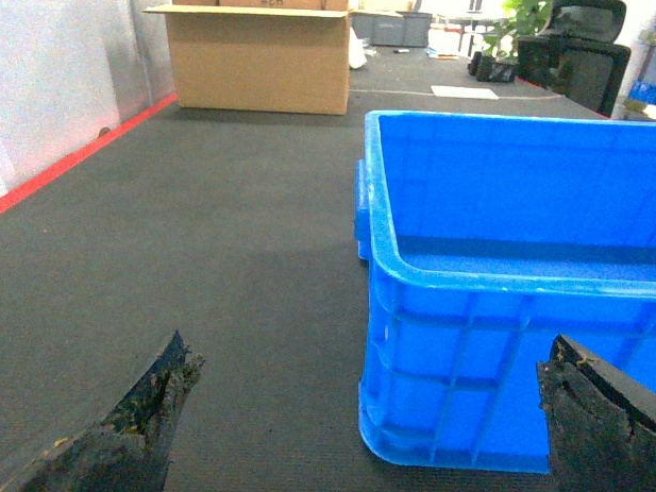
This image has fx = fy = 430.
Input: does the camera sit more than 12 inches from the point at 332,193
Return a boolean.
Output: True
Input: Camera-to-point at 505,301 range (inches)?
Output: 8.8 inches.
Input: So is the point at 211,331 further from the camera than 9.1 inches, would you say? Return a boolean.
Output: True
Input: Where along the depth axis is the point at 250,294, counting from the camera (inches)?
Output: 18.4 inches.
